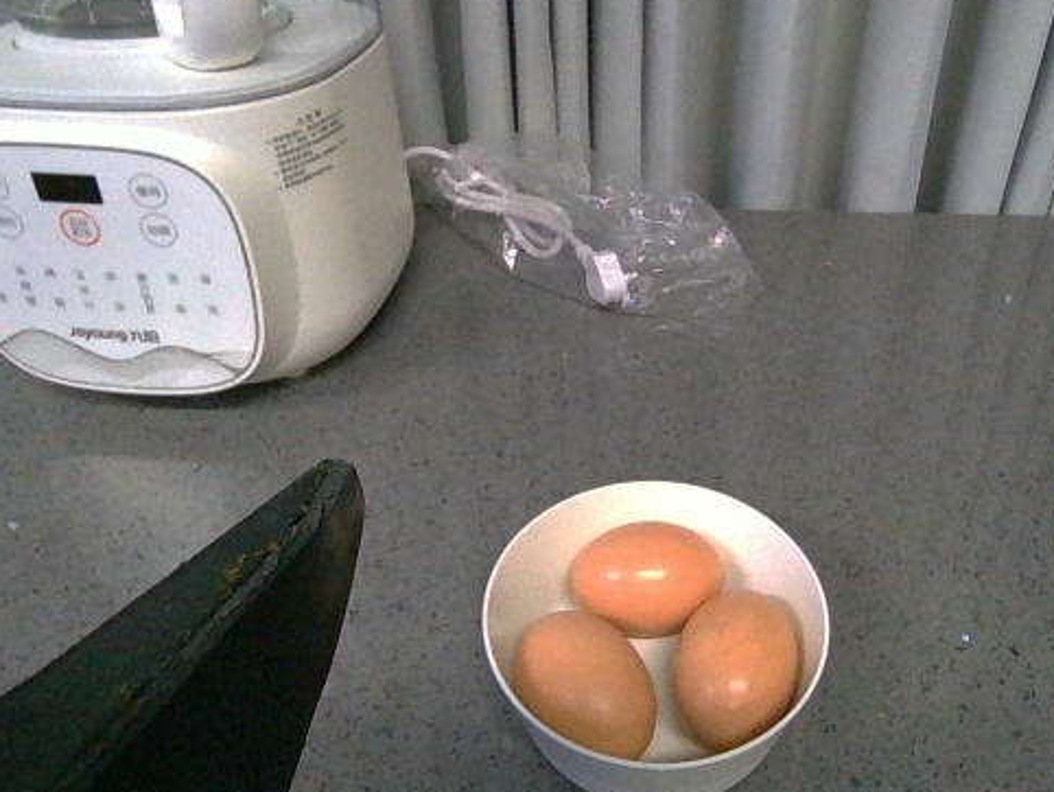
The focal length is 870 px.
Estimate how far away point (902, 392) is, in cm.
48.4
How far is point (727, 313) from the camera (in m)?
0.55
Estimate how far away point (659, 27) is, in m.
0.62
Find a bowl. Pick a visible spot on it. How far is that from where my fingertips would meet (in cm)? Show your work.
Where the fingertips would meet: pixel (697, 489), depth: about 10.0 cm
Bowl: pixel (528, 587), depth: about 31.7 cm
Forward = object depth - fingertip depth = 31.7 - 10.0 = 21.7 cm
Right of the fingertips: about -4.5 cm
Down from the fingertips: about 8.5 cm
Straight-line distance = sqrt(forward^2 + right^2 + down^2) = sqrt(21.7^2 + (-4.5)^2 + 8.5^2) = 23.7 cm
